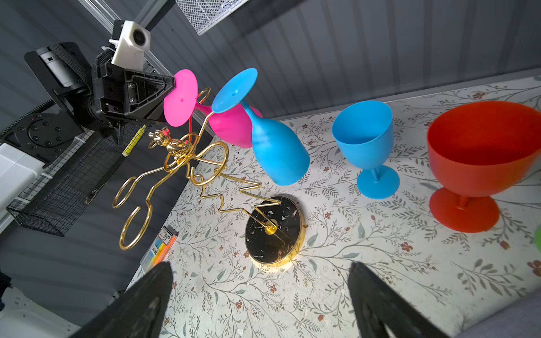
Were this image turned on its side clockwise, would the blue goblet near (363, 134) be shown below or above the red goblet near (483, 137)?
Above
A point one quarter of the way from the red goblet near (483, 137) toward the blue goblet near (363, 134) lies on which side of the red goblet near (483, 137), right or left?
Left
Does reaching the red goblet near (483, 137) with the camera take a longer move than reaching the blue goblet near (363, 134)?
No
